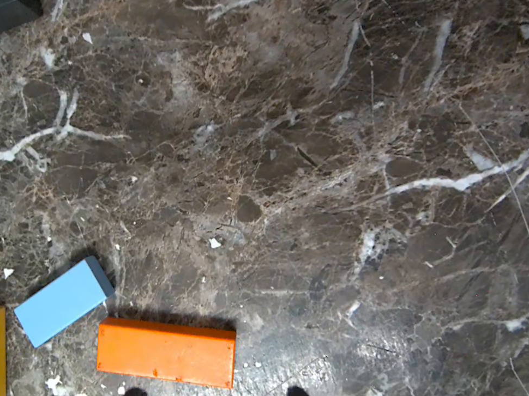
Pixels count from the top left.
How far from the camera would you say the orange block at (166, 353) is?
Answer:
roughly 230 mm
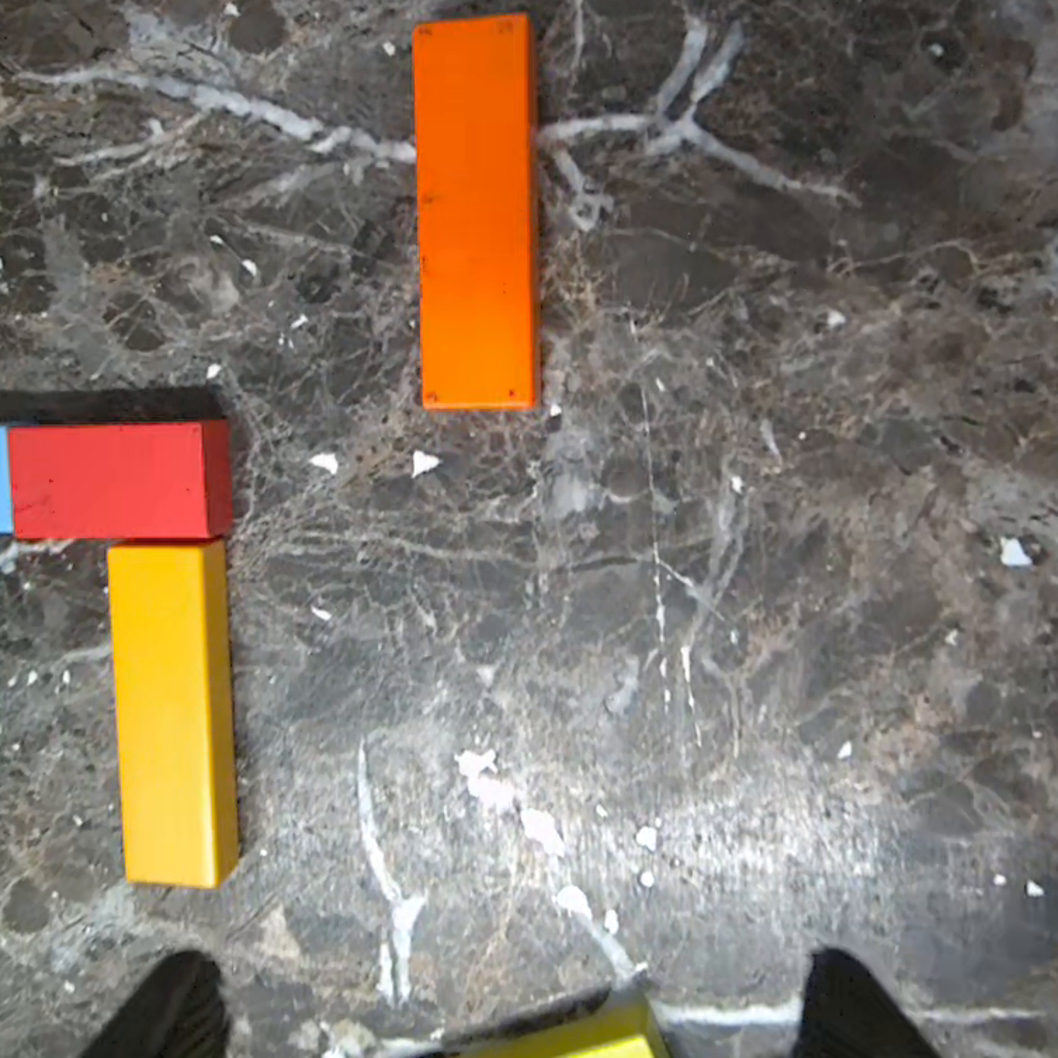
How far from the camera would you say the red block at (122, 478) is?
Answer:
roughly 259 mm
